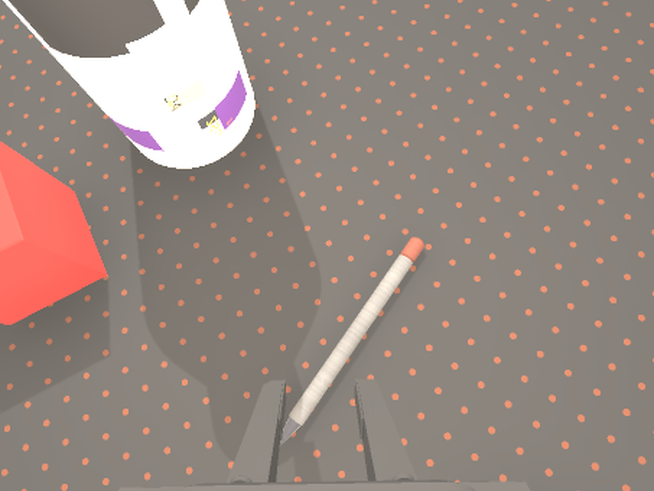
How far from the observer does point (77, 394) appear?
0.526 feet

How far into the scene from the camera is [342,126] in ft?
0.653

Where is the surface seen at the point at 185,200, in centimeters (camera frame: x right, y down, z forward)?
(-7.0, -2.2, 18.9)

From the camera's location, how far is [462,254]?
174 mm

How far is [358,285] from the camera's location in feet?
0.563

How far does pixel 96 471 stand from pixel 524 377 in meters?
0.184

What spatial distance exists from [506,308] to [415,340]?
4.2cm

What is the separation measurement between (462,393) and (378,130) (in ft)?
0.425

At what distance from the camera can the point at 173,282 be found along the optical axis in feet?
0.577

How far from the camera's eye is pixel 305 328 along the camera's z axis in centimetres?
16.6

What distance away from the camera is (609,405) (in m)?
0.151

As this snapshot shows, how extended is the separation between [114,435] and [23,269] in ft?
0.255

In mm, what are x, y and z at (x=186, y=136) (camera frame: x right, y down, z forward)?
(-62, -48, 173)

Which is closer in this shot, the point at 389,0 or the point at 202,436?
the point at 202,436

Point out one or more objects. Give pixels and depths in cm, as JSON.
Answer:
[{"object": "pen", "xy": [351, 338], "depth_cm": 15.7}]

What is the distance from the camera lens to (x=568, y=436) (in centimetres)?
14.8
